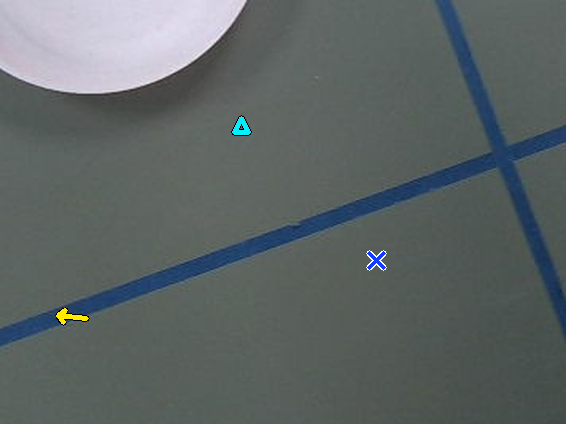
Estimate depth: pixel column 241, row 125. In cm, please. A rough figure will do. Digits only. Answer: 45
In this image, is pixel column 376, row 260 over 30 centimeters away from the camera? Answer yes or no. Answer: Yes.
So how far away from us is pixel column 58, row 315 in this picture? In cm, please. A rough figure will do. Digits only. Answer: 44
